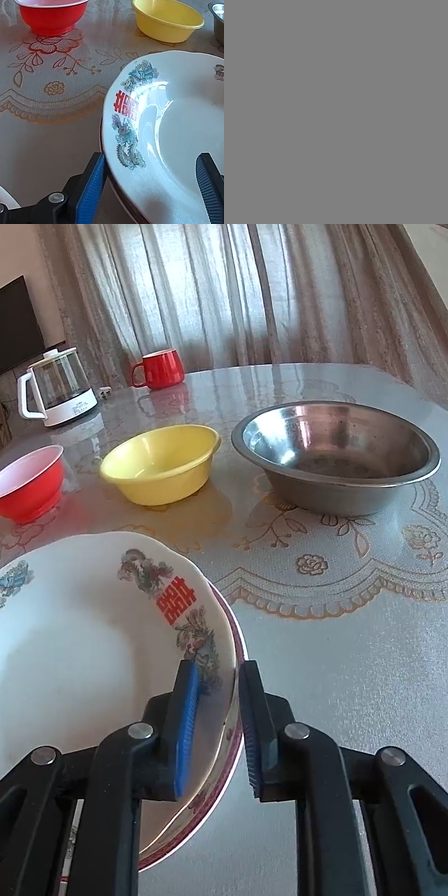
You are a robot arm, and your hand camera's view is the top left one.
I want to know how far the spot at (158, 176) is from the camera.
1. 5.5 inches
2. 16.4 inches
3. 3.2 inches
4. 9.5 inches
1
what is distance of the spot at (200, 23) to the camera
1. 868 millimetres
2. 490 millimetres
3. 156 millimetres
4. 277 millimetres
4
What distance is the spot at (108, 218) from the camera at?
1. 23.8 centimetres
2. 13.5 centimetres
2
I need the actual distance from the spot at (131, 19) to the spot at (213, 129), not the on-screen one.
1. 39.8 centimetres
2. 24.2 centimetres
2
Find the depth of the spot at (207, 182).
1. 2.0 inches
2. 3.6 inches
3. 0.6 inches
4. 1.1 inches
2
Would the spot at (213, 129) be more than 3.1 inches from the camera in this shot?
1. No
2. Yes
2
